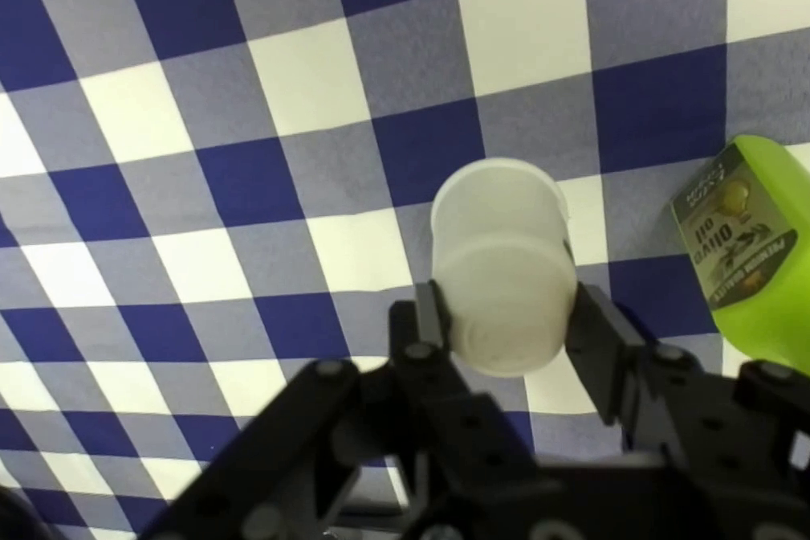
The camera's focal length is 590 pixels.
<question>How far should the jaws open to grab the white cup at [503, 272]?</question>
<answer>about 0.037 m</answer>
